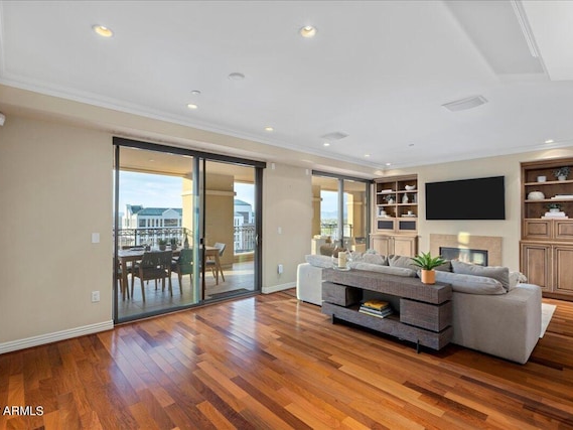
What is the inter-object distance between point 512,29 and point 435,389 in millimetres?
2752

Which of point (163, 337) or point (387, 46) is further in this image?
point (163, 337)

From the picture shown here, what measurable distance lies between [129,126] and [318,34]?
253 cm

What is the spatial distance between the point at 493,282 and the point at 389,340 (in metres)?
1.24

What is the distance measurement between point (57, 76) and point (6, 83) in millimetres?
483

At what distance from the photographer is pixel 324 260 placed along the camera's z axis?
466 cm

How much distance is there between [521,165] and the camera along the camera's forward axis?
5629 millimetres

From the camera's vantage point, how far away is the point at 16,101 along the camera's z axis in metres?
2.97

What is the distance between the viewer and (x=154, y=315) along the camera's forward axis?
14.1 feet

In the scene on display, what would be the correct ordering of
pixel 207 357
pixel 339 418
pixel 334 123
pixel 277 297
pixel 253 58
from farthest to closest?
1. pixel 277 297
2. pixel 334 123
3. pixel 207 357
4. pixel 253 58
5. pixel 339 418

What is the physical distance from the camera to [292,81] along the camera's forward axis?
2.93 m

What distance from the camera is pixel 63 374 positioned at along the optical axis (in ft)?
9.08

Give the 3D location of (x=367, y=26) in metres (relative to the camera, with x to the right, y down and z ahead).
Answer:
(0.55, -1.27, 2.06)

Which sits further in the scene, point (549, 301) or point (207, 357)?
point (549, 301)

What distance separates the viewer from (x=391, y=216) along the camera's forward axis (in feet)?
26.4

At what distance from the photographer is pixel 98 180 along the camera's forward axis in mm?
3759

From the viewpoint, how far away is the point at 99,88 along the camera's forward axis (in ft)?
10.4

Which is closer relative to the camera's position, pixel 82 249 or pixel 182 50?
pixel 182 50

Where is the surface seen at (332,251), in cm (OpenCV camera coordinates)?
(93, 73, 616)

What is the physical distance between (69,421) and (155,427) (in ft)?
2.02

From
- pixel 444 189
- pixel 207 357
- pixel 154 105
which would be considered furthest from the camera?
pixel 444 189

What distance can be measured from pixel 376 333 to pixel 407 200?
4.69 m

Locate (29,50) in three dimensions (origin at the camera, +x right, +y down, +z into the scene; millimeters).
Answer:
(-2028, -1297, 2475)
